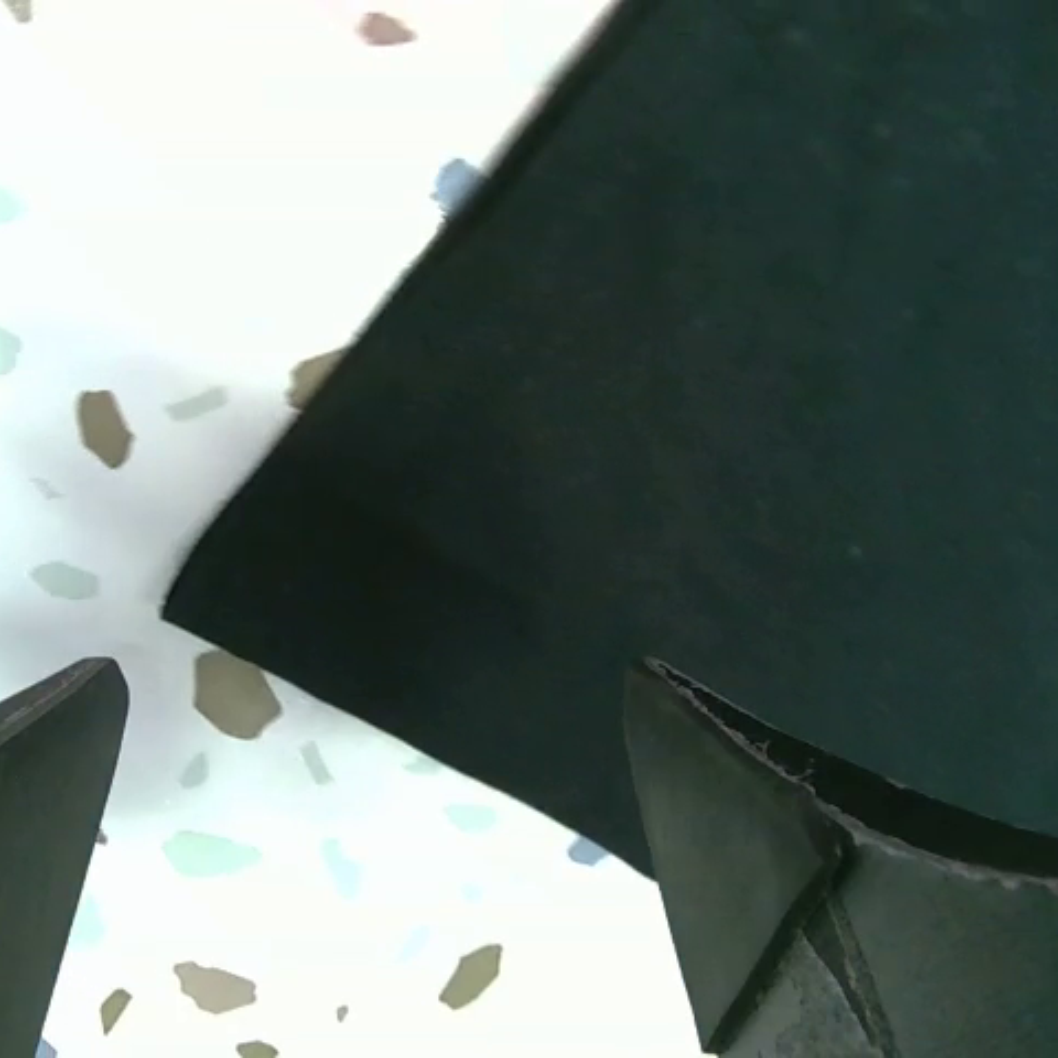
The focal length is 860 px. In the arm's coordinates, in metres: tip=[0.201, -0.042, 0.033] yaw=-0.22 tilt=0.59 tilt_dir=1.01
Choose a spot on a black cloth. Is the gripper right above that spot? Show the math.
Black cloth: at (735, 397)
Going straight down, the gripper lands at: (347, 623)
Gap right in the picture ~ 0.080 m
Gap up in the picture ~ 0.044 m
Picture right, in the arm's axes = (cos(yaw), sin(yaw)) = (cos(-0.22), sin(-0.22)) = (0.976, -0.218)
Picture up, in the arm's axes = (-sin(yaw), cos(yaw)) = (0.218, 0.976)
Move = gap right * picture right + gap up * picture up = 0.080 * (0.976, -0.218) + 0.044 * (0.218, 0.976) = (0.088, 0.026) m
Goal = tip + move = (0.201, -0.042) + (0.088, 0.026) = (0.289, -0.016) m
Length of the move = sqrt(0.088**2 + 0.026**2) = 0.092 m
Lined up (within 0.02 m)? 0.092 >= 0.02, so no
